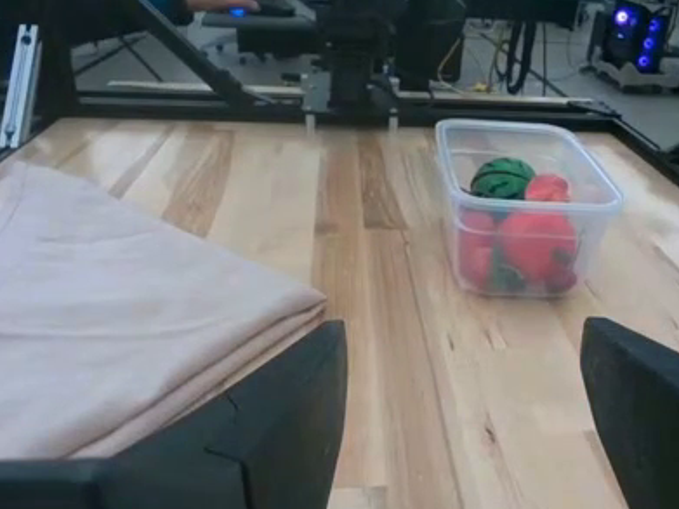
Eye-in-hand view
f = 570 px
Q: How much reach is still needed along the approach axis to get level with the red pepper at 539,242?
A: 26.8 cm
Q: Is the red pepper at 539,242 on the gripper's right or left side?
A: Right
